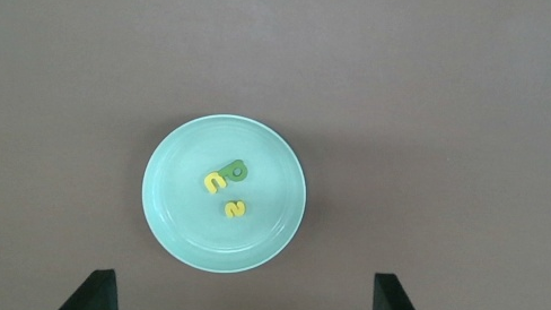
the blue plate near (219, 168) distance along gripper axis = 39 cm
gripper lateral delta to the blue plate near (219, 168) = left: 6 cm
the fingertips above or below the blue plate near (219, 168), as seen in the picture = below
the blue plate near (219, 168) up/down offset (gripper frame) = down: 4 cm
